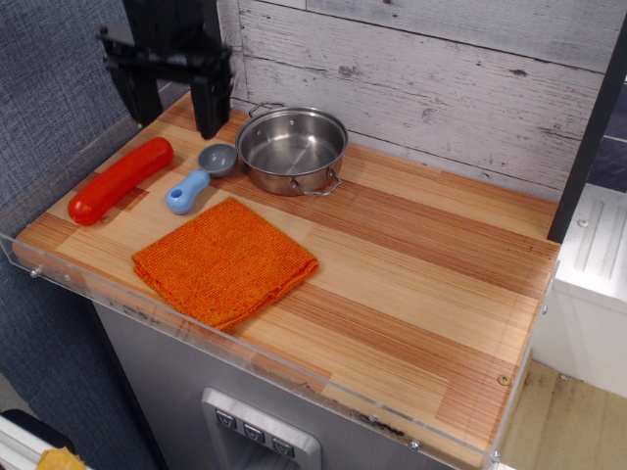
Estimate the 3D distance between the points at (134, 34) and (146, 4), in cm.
2.7
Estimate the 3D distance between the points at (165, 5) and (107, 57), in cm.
7.7
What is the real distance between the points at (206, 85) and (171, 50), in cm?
3.0
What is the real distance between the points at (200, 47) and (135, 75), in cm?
6.3
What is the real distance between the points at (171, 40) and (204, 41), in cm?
2.1
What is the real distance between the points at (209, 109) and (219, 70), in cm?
2.7
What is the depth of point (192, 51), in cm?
37.6
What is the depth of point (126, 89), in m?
0.412
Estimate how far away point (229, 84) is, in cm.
38.6
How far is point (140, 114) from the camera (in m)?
0.430
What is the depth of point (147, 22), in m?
0.369
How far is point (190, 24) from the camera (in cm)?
39.2
